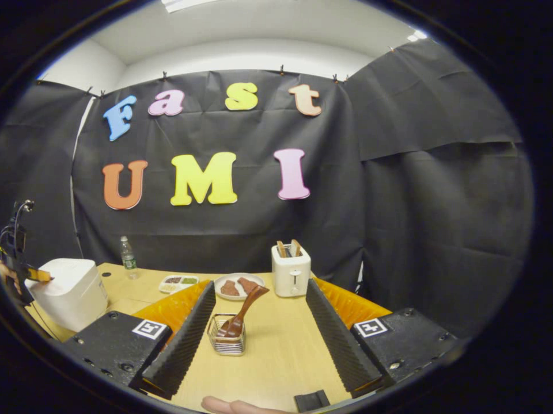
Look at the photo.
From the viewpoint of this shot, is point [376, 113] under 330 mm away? no
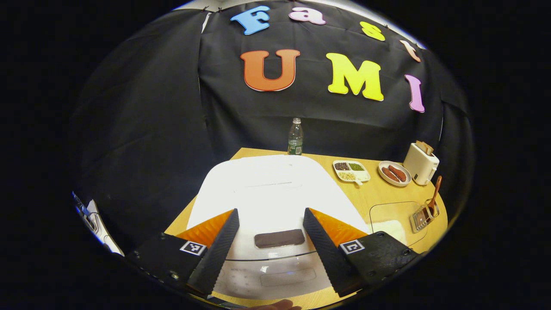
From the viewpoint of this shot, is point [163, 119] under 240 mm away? no
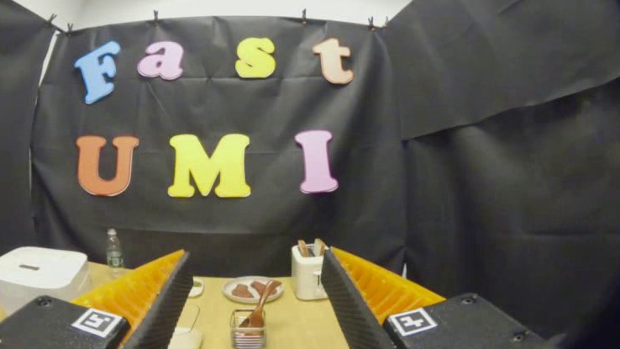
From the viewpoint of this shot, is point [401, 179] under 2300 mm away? yes
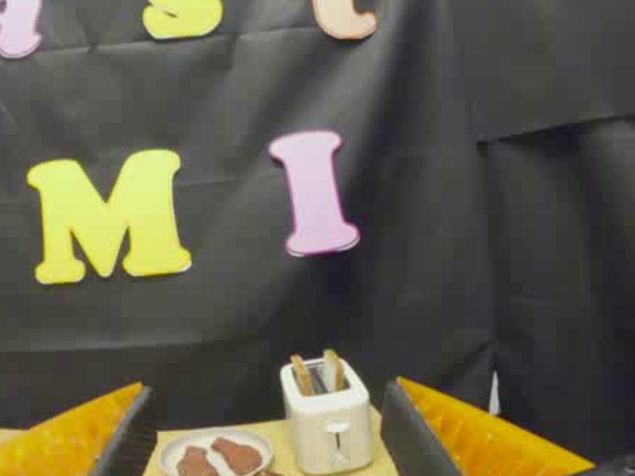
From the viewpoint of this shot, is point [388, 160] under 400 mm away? no
